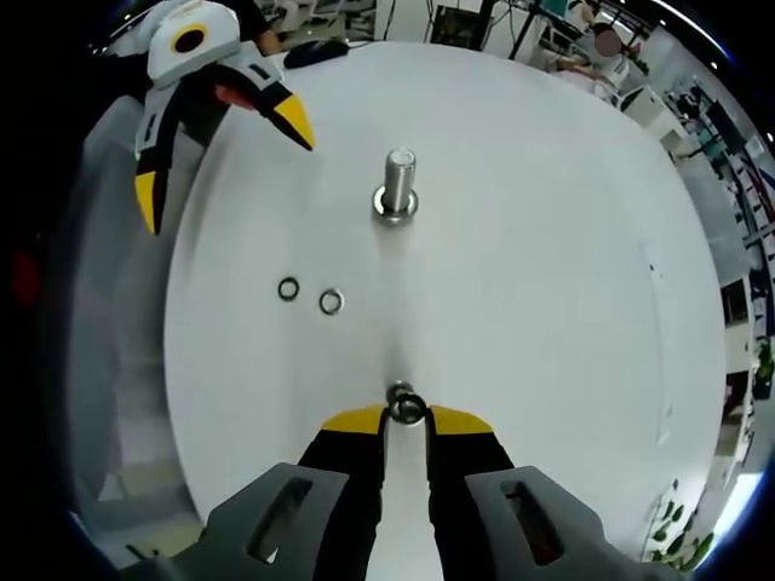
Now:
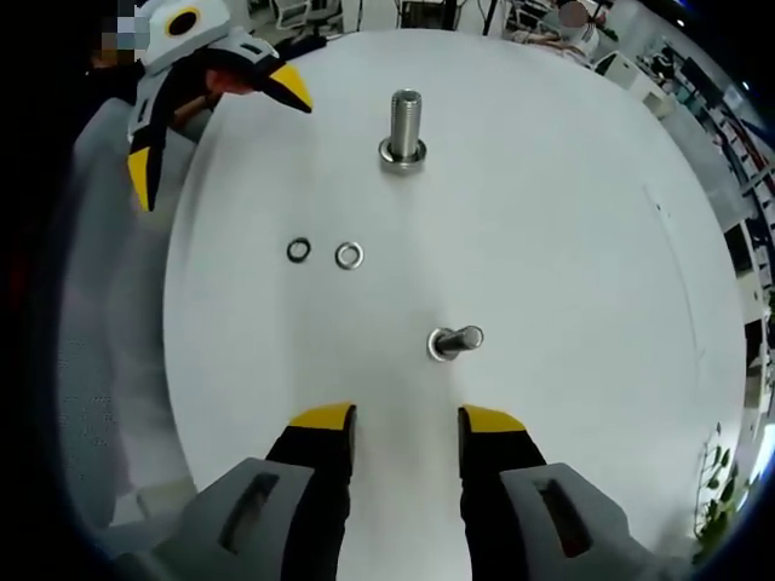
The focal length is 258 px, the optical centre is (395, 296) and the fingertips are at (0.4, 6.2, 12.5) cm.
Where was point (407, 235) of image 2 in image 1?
[387, 289]
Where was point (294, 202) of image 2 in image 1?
[291, 239]
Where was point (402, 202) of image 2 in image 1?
[389, 254]
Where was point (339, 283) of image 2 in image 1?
[321, 327]
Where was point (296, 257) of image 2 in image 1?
[286, 295]
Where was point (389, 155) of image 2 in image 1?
[381, 207]
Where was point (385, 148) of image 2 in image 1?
[378, 198]
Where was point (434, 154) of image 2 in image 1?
[426, 204]
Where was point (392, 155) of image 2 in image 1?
[384, 207]
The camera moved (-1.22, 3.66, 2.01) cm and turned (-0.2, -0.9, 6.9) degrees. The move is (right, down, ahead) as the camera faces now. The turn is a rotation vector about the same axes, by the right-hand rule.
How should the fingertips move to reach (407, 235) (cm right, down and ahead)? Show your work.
Match in image 1: (387, 289)
Lens distortion: small
Corrected for the turn = (387, 289) rotated by (0.2, 0.9, -6.9) degrees = (390, 289)
Parallax in y = 289 - 235 = 54 px
Pixels from centre = 289 - 296 = -7 px
Depth = (focal length · move down - pixels from centre · move ahead) / parallax = (258 · 3.66 - (-7) · 2.01) / 54 = (944.28 - (-14.07)) / 54 = 958.35 / 54 = 17.7 cm
Right of the camera = (x - centre x) · depth / focal length = (407 - 395) · 17.7 / 258 = 0.8 cm
Down from the camera = (y - centre y) · depth / focal length = (235 - 296) · 17.7 / 258 = -4.2 cm
Offset = (right, down, depth) - fingertips = (0.8, -4.2, 17.7) - (0.4, 6.2, 12.5) = (0.4, -10.4, 5.2) cm
Between the fingers? no
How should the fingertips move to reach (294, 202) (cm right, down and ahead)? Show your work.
Match in image 1: (291, 239)
Lens distortion: too large to triangulate
Estimated depth ≈ 17.9 cm
Right of the camera ≈ -7.8 cm
Down from the camera ≈ -7.2 cm
Offset = (right, down, depth) - fingertips = (-7.8, -7.2, 17.9) - (0.4, 6.2, 12.5) = (-8.2, -13.4, 5.4) cm
Between the fingers? no
